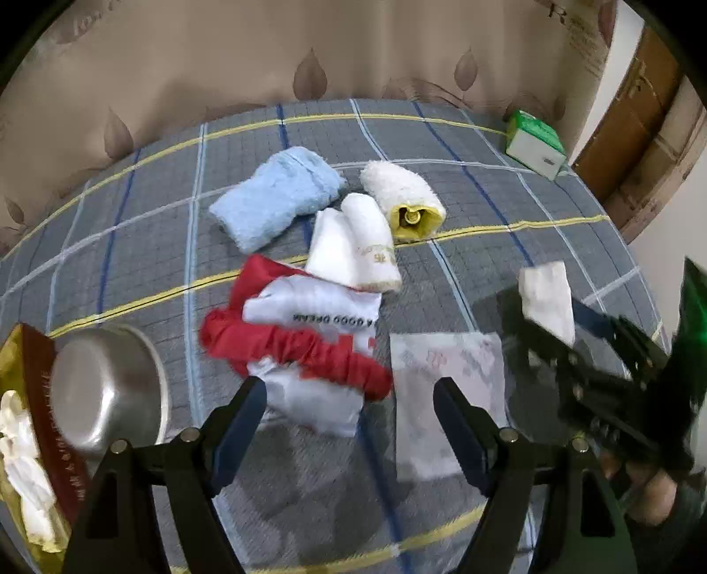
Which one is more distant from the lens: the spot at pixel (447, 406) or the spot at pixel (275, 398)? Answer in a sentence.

The spot at pixel (275, 398) is further away.

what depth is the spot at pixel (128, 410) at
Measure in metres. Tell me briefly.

Somewhere near 0.119 m.

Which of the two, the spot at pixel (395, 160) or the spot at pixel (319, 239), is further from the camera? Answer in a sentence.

The spot at pixel (395, 160) is deeper.

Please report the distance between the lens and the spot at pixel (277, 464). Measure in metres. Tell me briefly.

Looks like 0.139 m.

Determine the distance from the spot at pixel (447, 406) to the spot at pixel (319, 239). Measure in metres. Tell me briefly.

0.135 m or so.

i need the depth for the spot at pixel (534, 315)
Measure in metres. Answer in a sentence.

It's roughly 0.148 m from the lens.

